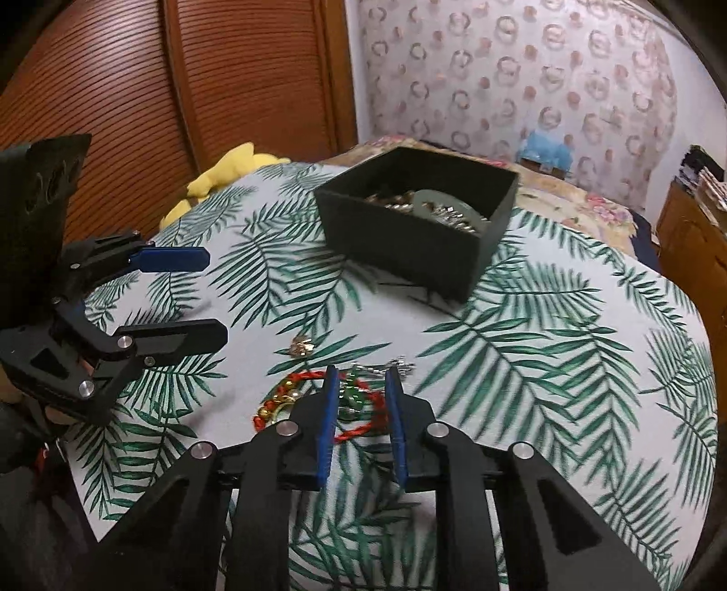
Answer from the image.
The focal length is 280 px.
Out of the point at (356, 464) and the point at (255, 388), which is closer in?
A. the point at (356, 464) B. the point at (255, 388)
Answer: A
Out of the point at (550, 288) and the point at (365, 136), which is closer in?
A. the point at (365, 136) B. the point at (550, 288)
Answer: B
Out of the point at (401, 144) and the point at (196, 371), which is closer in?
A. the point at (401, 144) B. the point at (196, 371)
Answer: B
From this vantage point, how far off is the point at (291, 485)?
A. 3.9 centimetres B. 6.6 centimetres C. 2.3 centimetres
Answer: B
